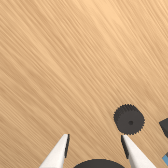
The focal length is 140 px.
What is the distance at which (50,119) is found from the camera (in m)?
0.246

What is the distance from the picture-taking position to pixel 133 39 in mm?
211

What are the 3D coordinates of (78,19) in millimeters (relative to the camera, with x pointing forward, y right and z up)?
(201, -8, 96)

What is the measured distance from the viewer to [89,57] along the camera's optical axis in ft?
0.712

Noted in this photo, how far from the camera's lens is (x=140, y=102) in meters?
0.241

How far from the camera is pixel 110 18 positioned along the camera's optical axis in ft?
0.662

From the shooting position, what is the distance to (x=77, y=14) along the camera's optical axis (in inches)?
7.84

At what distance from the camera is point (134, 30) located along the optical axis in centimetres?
20.7

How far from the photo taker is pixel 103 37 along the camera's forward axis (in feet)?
0.686

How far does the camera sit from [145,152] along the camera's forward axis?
10.66 inches
